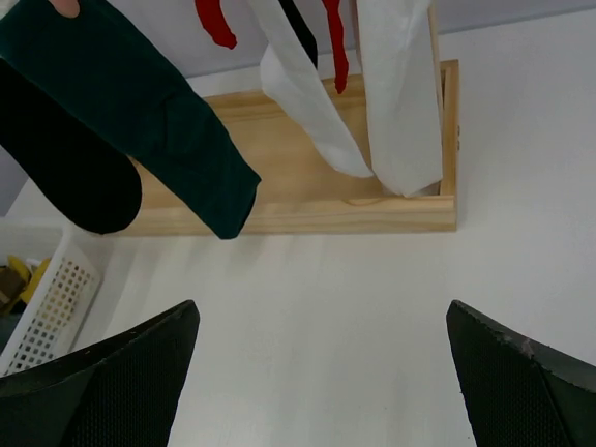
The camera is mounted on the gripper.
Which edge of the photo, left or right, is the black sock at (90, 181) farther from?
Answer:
right
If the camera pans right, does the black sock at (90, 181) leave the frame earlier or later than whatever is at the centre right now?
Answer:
earlier
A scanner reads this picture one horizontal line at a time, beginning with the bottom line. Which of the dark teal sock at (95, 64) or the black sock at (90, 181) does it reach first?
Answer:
the black sock
